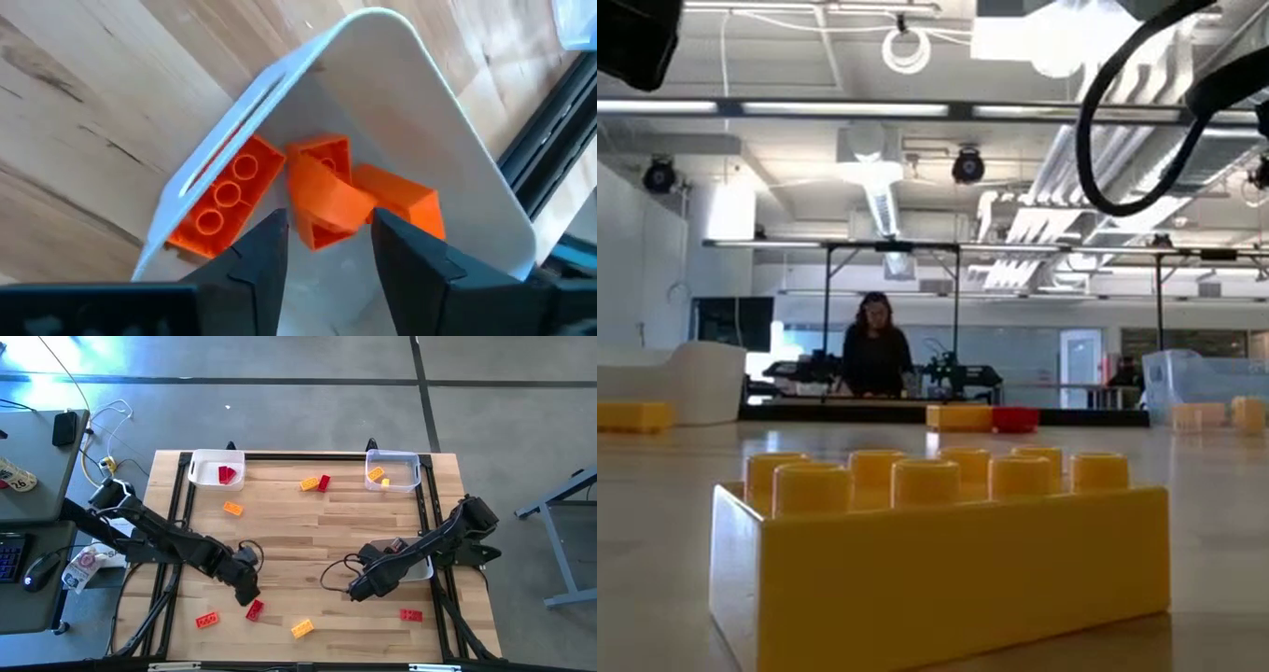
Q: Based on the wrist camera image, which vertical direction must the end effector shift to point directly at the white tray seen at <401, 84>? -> Up
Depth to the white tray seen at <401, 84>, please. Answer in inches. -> 5.4 inches
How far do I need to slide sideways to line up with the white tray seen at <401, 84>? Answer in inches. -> 1.3 inches to the right
